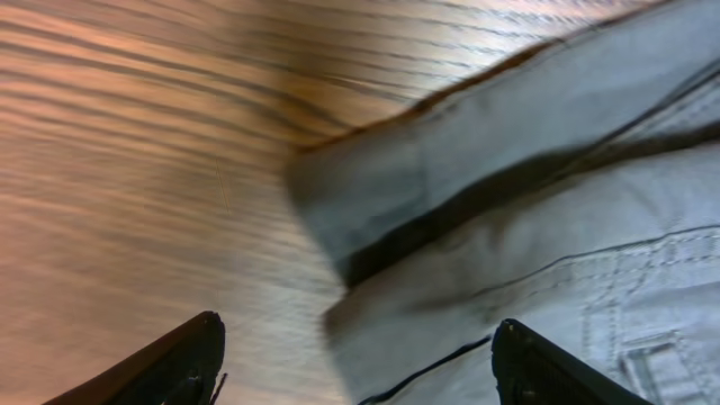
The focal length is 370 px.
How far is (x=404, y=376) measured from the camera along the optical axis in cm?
15.3

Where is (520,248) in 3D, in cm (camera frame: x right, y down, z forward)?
(5.8, 1.6, 13.4)

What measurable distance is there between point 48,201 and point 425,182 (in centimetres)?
14.3

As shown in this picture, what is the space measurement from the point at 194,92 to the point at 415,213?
89mm

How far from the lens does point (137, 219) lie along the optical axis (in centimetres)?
14.0

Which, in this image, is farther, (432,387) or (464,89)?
(432,387)

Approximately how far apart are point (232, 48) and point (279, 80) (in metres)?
0.018

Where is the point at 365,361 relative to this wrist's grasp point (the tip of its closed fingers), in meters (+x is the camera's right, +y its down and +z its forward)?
(0.002, 0.032, 0.055)

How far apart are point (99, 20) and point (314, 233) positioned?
10.1cm

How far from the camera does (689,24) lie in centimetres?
11.3

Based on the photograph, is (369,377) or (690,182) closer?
(690,182)

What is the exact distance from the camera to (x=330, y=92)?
123 mm

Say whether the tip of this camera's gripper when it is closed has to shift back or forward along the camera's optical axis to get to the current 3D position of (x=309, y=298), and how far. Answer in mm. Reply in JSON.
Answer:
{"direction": "forward", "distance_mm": 53}

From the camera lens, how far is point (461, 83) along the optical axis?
0.121 meters

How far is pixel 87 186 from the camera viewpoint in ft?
0.447

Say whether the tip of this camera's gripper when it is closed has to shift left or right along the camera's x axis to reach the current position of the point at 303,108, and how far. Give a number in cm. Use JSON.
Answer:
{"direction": "left", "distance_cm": 1.9}

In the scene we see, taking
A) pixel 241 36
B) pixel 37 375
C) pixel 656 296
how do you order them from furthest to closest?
pixel 37 375 > pixel 656 296 > pixel 241 36

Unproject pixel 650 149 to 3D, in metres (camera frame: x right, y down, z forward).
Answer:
(0.100, -0.019, 0.125)

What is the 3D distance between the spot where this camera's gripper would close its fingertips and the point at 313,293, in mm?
55

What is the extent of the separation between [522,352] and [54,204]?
0.168m

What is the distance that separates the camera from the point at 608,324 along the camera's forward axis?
146 mm

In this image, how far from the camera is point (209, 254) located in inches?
5.65

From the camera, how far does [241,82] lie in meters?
0.123

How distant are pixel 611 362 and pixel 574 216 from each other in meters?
0.072

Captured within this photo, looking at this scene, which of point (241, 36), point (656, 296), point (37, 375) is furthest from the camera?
point (37, 375)

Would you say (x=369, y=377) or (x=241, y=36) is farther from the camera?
(x=369, y=377)

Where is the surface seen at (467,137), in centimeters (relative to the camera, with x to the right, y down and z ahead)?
(3.7, -2.3, 12.6)
